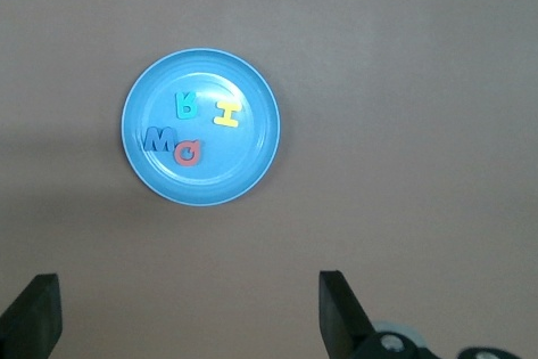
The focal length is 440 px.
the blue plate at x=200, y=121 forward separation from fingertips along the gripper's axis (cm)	40.9
